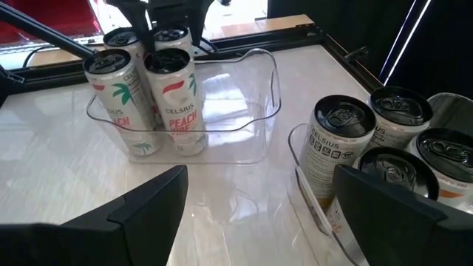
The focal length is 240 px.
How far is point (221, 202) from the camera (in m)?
0.339
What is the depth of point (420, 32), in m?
0.845
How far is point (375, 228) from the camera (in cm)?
7.8
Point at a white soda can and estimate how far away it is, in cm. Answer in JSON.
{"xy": [170, 66], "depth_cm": 27.9}
